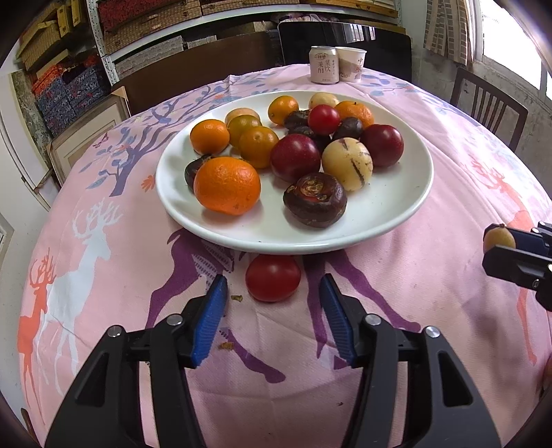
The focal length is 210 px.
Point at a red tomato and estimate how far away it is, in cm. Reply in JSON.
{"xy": [273, 277], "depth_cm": 11.2}
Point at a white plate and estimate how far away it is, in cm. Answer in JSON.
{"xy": [395, 192], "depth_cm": 15.1}
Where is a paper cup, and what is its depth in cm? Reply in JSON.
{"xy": [351, 58], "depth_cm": 32.7}
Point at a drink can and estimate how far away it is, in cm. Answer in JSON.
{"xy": [323, 58], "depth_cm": 32.9}
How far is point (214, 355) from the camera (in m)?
0.105
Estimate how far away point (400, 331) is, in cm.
6.7
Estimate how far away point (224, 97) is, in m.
0.378
